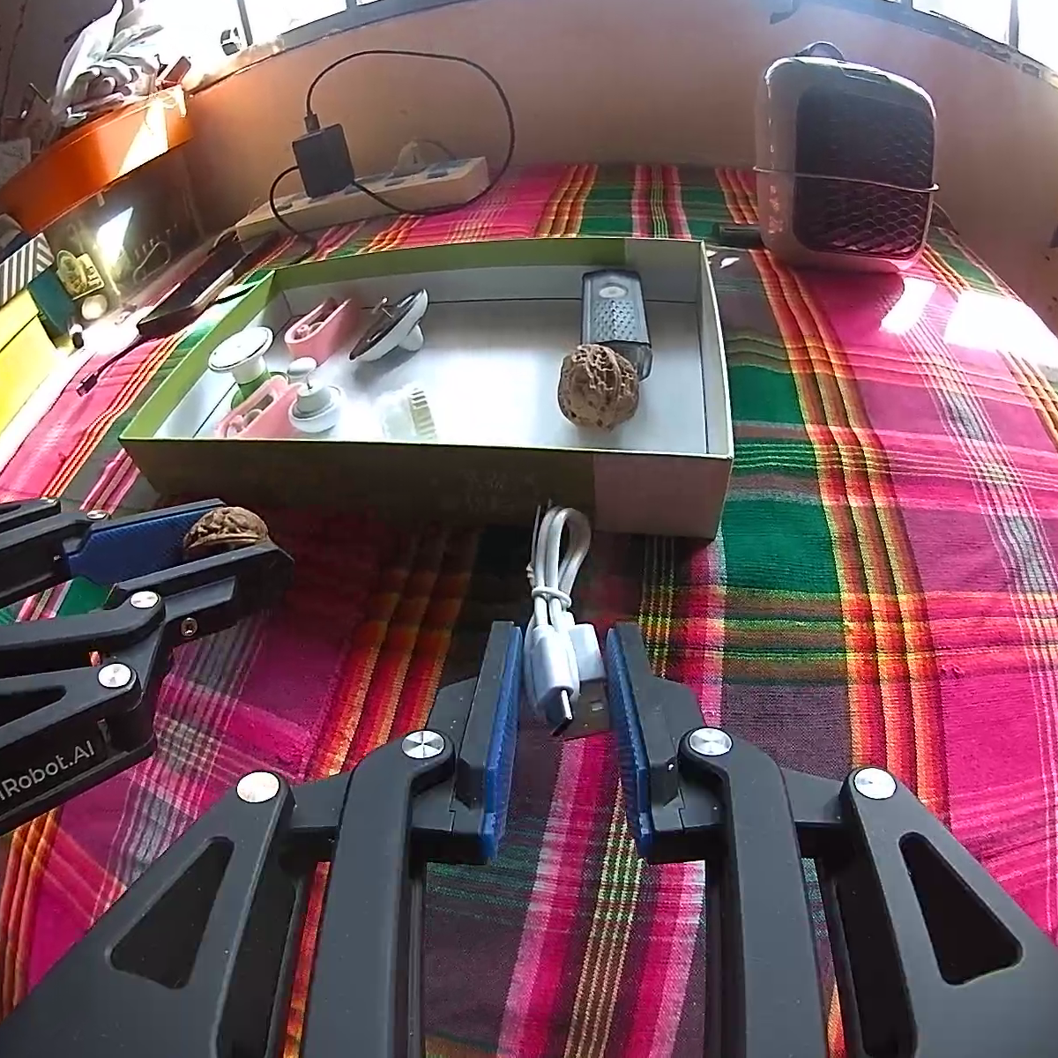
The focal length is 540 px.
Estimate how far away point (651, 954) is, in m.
0.09
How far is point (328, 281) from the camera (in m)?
0.27
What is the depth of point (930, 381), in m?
0.21
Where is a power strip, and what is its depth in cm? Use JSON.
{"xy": [446, 184], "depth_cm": 39.2}
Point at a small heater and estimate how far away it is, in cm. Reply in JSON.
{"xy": [848, 188], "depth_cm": 23.4}
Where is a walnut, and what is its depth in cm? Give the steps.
Position in the image: (598, 391)
Opposite edges: (559, 380), (638, 392)
Apparent size = sqrt((638 - 559)^2 + (392 - 380)^2) = 80 px
Actual size: about 2.8 cm
Distance = focal length * actual size / apparent size = 540 * 2.8 / 80 = 18.9 cm
